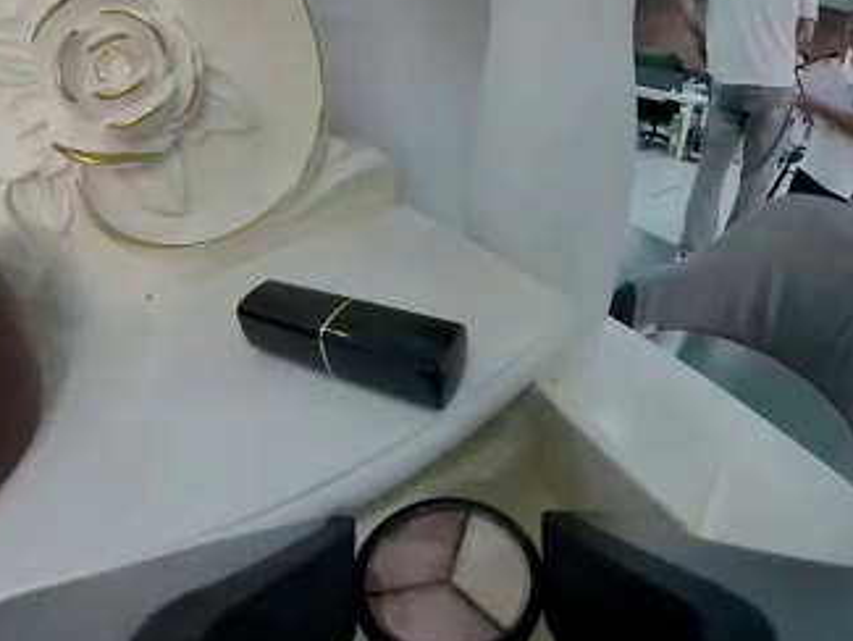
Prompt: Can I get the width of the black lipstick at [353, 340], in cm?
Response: 2.4 centimeters.

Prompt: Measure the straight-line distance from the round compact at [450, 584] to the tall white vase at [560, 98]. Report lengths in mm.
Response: 178 millimeters.

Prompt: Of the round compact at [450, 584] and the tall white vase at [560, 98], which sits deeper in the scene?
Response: The tall white vase.

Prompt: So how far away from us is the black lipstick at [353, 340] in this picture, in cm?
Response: 10.8 centimeters.

